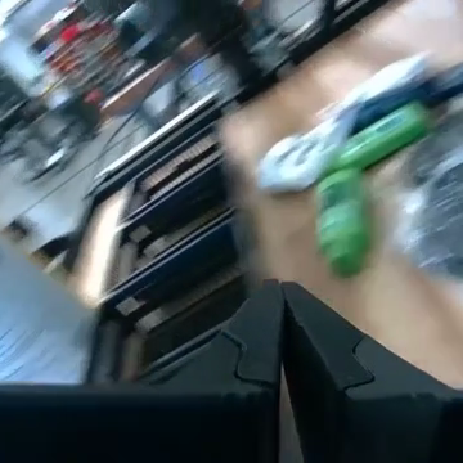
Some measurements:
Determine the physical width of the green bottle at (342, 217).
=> My estimate is 1.6 inches.
